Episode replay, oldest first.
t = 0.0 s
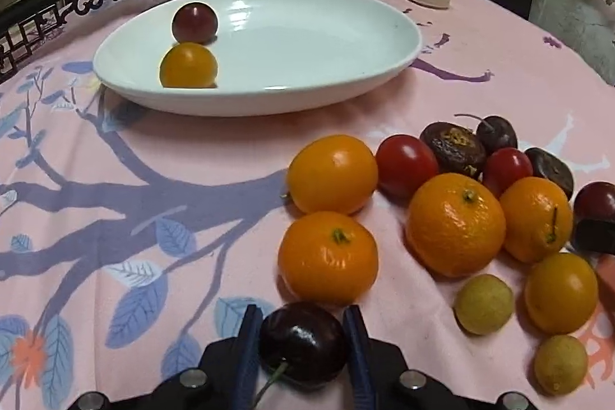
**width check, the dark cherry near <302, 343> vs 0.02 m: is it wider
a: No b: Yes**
b

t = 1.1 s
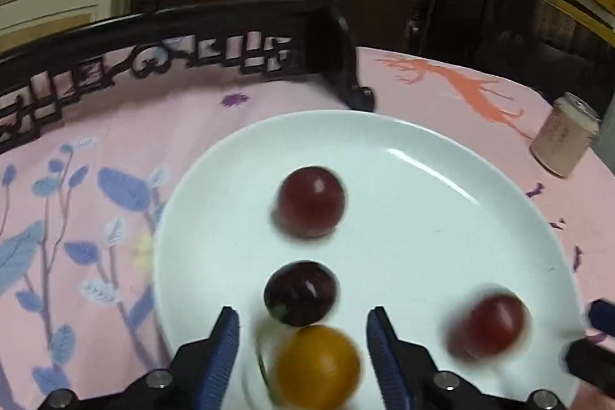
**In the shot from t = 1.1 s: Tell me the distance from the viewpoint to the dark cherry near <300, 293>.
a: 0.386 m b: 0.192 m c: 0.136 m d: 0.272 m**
c

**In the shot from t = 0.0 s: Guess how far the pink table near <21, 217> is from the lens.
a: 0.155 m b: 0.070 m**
a

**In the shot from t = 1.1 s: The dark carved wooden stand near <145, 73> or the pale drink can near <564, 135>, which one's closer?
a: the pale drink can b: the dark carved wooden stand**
b

